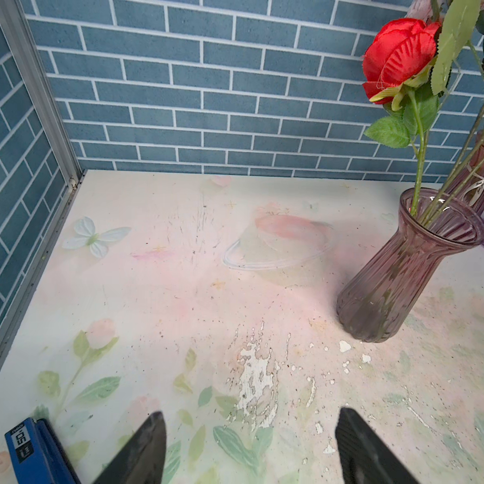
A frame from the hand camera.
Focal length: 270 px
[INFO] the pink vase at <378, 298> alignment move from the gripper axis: Right 18.8cm, down 12.8cm
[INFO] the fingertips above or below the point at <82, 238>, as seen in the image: Below
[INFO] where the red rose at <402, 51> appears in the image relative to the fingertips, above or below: Above
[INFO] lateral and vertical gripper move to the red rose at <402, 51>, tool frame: Right 16.0cm, up 14.6cm
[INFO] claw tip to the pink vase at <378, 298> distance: 34.9cm
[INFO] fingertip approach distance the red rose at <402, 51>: 27.8cm
